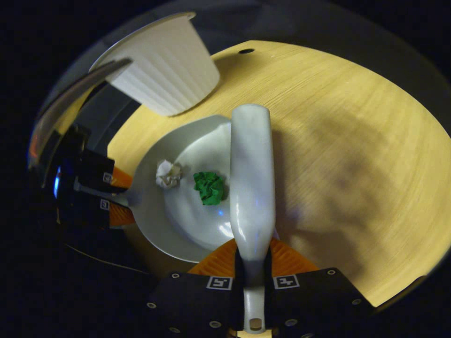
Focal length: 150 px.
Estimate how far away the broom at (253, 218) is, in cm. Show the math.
True span ≈ 3.7 cm
Edges: (230, 220), (275, 218)
Span in the image = √((275 - 230)² + (220 - 218)²) = 45 px
Depth = focal length · true span / span in the image = 150 · 3.7 / 45 = 12.3 cm
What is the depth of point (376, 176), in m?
0.14
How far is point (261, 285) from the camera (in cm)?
9.7
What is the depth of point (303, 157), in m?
0.18
